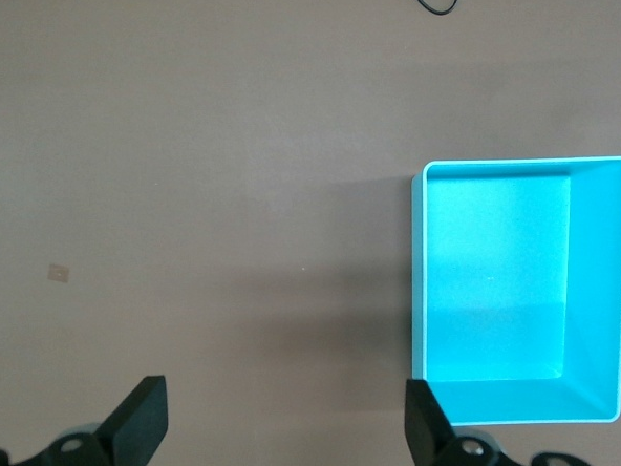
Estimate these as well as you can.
* **point (369, 206) observed depth (m):** 0.566
* **distance from camera to point (506, 29) (m):** 0.542
* **true distance point (51, 163) to point (167, 188) (m):** 0.167
